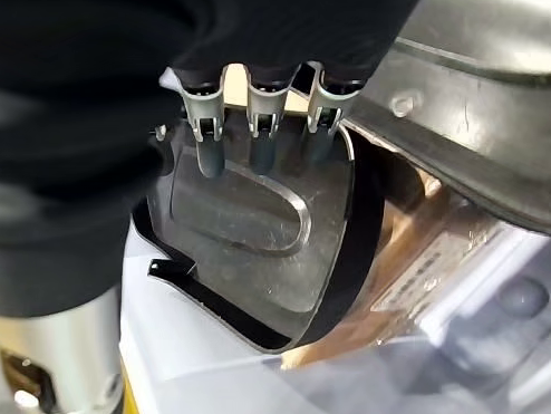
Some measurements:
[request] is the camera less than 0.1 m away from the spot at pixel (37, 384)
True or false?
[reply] True
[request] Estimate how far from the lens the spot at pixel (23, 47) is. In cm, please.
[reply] Roughly 3.8 cm from the viewpoint.
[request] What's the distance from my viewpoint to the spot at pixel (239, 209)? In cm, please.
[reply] That's 27.8 cm.
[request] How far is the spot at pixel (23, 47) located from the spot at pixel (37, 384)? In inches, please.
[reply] About 2.2 in, straight-line.
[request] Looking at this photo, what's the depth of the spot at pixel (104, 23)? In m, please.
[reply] The spot at pixel (104, 23) sits about 0.043 m away.
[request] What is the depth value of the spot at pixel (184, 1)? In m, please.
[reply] It's roughly 0.053 m from the lens.
